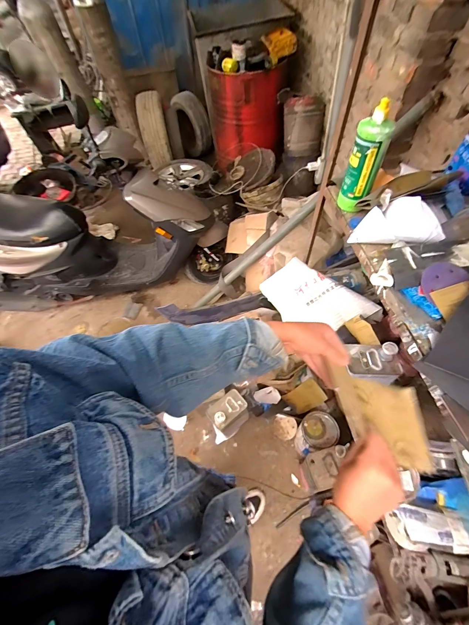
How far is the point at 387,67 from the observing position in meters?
1.09

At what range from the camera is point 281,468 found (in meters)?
1.30

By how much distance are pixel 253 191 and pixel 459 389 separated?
1793 millimetres

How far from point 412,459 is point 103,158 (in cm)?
137.6

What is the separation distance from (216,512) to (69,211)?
1651 millimetres

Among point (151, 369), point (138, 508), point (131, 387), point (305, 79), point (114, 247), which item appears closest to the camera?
point (138, 508)

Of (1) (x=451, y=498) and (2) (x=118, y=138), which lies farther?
(2) (x=118, y=138)

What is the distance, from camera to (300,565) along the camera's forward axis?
357 millimetres

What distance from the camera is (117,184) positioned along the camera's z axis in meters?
1.37

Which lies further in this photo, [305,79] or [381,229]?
[305,79]

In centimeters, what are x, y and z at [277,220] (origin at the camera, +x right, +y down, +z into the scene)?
(21.6, -46.8, 140.8)

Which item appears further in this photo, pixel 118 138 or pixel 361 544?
pixel 118 138

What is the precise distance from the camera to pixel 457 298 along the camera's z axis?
1.929 ft

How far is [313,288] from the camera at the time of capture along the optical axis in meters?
1.08

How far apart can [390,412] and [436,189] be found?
2.123ft

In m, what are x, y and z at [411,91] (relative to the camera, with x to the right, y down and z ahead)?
(0.665, -0.828, 1.043)

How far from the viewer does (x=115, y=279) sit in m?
1.69

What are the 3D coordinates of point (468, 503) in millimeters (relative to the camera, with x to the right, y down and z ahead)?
(622, 509, 740)

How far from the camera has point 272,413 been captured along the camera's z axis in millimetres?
1386

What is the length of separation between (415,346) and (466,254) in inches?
10.16

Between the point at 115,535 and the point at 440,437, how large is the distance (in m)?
1.09

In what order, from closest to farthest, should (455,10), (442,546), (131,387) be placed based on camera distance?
(131,387) < (442,546) < (455,10)

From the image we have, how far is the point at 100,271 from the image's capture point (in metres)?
1.66
